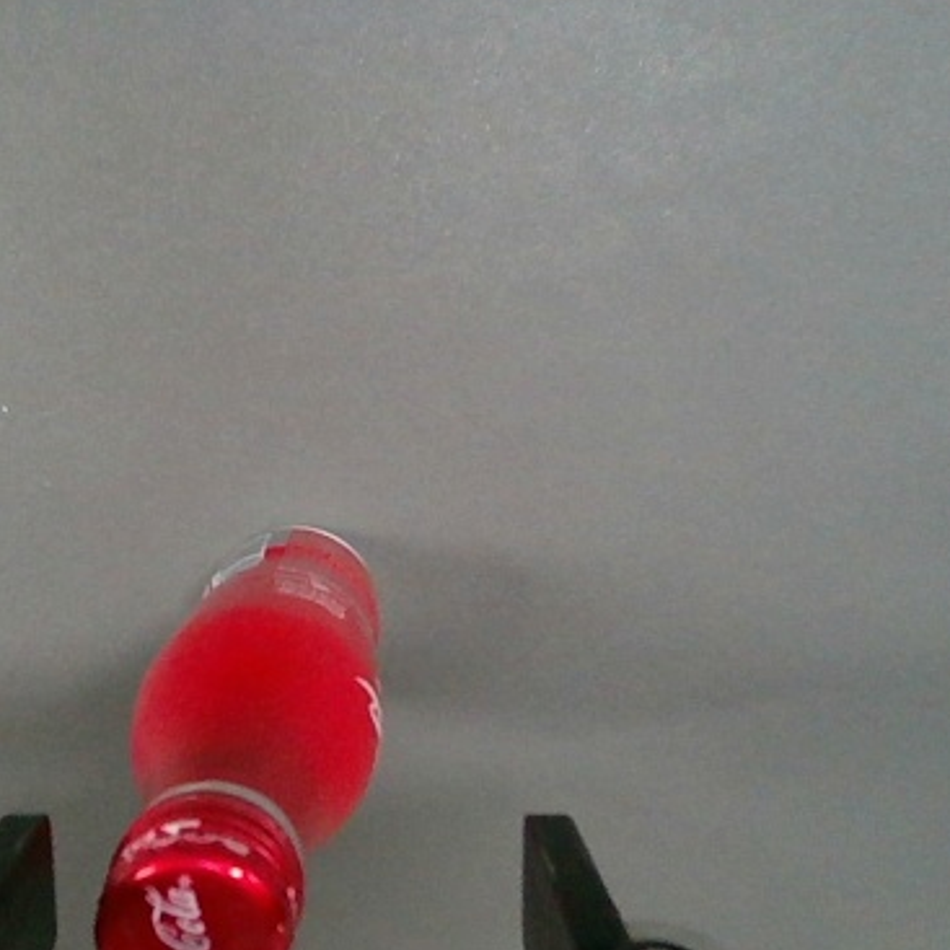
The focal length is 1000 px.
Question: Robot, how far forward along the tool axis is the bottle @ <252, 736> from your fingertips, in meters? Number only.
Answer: 0.009

